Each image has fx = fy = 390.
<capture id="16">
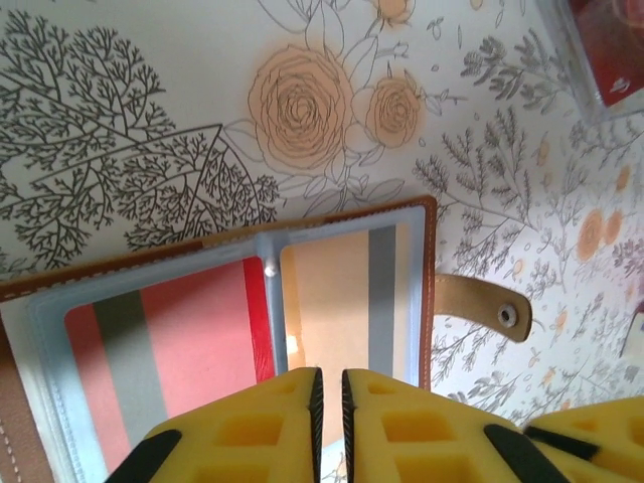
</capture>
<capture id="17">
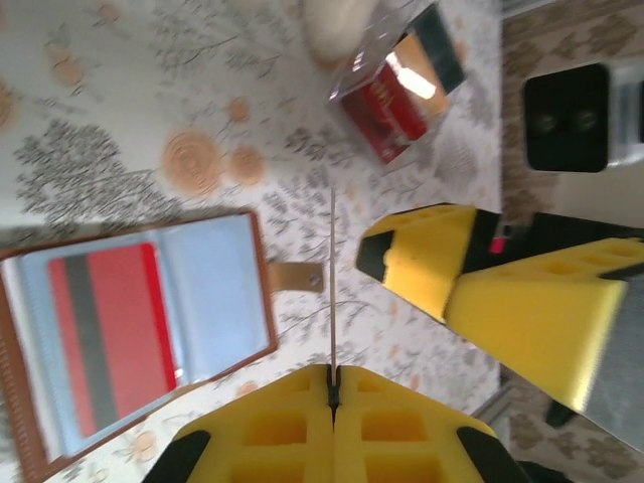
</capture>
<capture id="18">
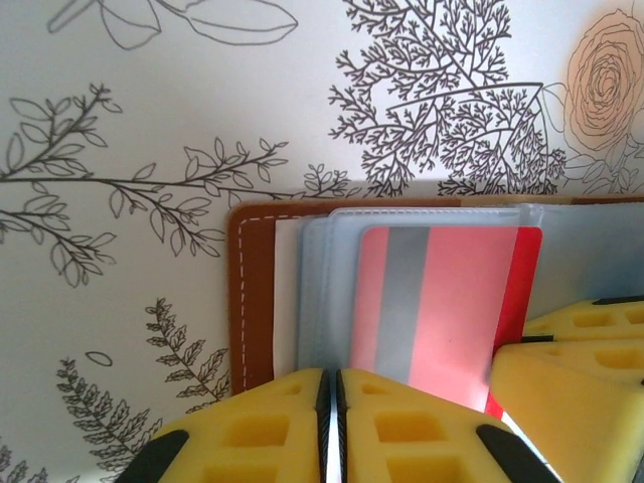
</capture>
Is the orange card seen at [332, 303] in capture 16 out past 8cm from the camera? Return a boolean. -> true
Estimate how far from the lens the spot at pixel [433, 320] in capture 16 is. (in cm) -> The spot at pixel [433, 320] in capture 16 sits about 18.8cm away.
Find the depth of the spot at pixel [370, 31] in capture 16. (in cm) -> 13.8cm, roughly.
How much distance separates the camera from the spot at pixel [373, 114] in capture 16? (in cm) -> Looks like 14.7cm.
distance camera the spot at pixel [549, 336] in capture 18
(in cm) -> 11.0cm, roughly.
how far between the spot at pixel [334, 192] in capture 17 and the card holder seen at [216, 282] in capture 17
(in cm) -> Looks like 14.3cm.
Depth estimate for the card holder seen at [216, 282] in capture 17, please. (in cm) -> Its depth is about 24.6cm.
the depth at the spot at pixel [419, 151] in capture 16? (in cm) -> Its depth is about 16.5cm.
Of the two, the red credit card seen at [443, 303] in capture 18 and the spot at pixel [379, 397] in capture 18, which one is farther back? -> Looks like the red credit card seen at [443, 303] in capture 18.
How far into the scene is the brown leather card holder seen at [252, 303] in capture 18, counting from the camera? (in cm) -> I'd say 8.4cm.
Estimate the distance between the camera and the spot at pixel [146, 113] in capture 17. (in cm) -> Roughly 22.2cm from the viewpoint.
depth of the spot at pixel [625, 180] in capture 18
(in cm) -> About 13.4cm.
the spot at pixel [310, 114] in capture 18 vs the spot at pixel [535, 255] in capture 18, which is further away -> That's the spot at pixel [535, 255] in capture 18.
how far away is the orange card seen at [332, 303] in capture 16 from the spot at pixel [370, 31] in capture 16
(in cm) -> roughly 9.7cm
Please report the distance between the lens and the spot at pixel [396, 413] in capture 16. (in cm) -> Depth: 6.8cm.
